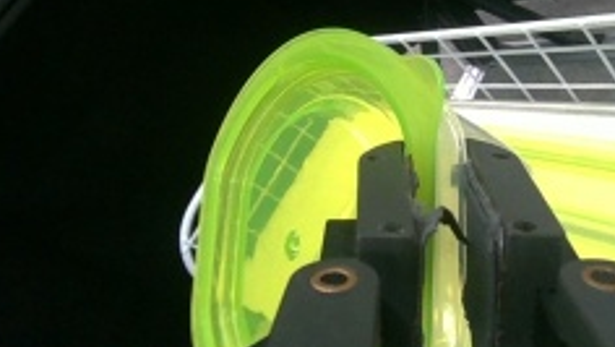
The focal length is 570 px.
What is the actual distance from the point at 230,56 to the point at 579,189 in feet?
3.916

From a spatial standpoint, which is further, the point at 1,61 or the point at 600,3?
the point at 600,3

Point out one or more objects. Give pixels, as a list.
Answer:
- lime-green bowl (314, 236)

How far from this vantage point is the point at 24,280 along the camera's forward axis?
115.3 cm

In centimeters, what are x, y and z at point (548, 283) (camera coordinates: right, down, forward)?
(3.5, 1.6, 7.8)

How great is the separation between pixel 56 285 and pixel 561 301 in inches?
49.14

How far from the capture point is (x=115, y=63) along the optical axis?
117.1 cm

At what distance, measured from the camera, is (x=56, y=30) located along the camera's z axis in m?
1.097

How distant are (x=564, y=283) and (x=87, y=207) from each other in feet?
3.993

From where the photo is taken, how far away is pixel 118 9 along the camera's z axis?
115.2 cm

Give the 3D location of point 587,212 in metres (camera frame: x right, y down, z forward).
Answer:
(0.087, 0.012, 0.166)

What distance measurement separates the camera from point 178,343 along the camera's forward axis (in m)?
1.346

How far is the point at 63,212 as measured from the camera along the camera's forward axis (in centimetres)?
117.0

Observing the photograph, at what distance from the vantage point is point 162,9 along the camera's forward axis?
3.935ft

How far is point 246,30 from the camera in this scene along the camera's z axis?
1315mm

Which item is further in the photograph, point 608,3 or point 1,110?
point 608,3

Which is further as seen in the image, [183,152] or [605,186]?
[183,152]

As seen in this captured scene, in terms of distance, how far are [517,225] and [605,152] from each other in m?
0.105
